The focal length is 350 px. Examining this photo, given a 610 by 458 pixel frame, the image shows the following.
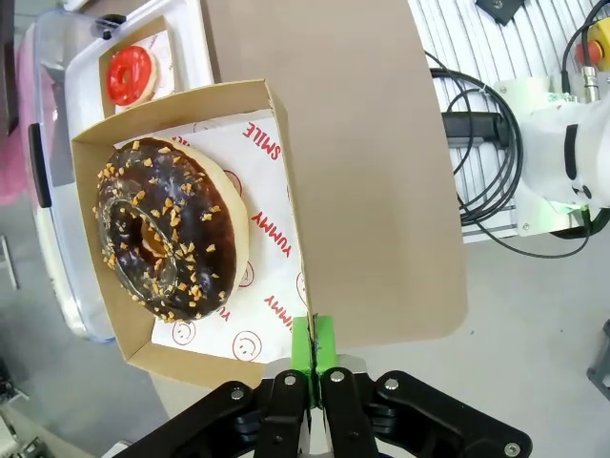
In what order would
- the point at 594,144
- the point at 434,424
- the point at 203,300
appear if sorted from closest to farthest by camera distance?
1. the point at 434,424
2. the point at 203,300
3. the point at 594,144

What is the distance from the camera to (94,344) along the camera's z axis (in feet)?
6.717

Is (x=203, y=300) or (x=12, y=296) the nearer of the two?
(x=203, y=300)

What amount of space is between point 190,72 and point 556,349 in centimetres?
152.3

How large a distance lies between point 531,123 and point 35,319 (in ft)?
11.106

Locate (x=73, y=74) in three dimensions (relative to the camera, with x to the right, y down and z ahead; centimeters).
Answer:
(-40.0, -27.5, 45.7)

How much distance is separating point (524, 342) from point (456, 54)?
1.164 meters

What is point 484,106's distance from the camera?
440mm

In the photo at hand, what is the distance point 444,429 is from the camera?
0.248ft

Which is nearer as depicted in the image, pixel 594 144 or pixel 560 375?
pixel 594 144

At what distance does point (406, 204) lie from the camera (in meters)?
0.381

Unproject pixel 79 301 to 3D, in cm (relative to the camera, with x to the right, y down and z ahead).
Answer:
(-25.0, 7.6, 32.1)

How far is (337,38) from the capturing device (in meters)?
0.359

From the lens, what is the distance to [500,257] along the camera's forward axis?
1.096 m

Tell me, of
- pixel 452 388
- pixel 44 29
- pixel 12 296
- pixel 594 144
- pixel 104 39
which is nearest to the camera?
pixel 594 144

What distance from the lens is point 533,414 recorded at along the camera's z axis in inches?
45.76

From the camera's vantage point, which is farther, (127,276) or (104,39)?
(104,39)

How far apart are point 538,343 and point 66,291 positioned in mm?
1483

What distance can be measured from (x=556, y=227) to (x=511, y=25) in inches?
12.90

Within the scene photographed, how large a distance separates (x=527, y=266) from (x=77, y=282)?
4.263ft

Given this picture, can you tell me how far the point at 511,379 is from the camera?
1.167 metres

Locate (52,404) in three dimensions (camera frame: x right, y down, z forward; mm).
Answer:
(-2664, 1798, 2619)

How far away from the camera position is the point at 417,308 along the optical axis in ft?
1.325
